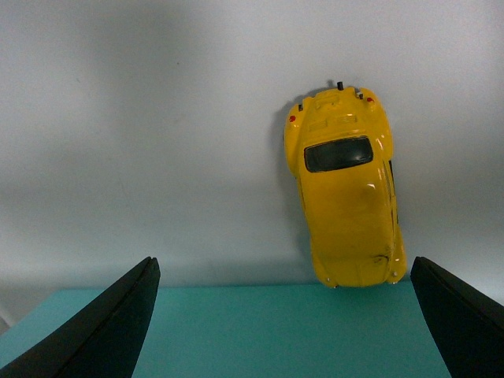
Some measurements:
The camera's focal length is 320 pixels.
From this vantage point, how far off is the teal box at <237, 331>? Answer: ~0.167 m
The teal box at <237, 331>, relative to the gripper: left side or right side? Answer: left
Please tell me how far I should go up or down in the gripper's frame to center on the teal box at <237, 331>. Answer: 0.078 m down
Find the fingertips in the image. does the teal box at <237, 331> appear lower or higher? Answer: lower
